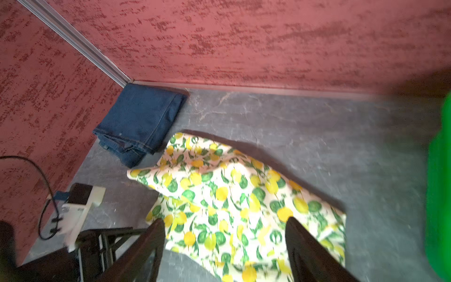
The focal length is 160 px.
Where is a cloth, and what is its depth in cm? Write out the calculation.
Pixel: (226, 204)
Opposite edges: (206, 268), (267, 165)
Apparent size = sqrt((267 - 206)^2 + (268 - 165)^2) = 120 px
Actual size: about 20.4 cm
Depth = focal length * actual size / apparent size = 160 * 20.4 / 120 = 27.2 cm
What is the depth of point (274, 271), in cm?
24.4
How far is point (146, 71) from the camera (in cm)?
55.6
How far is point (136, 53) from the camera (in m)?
0.48
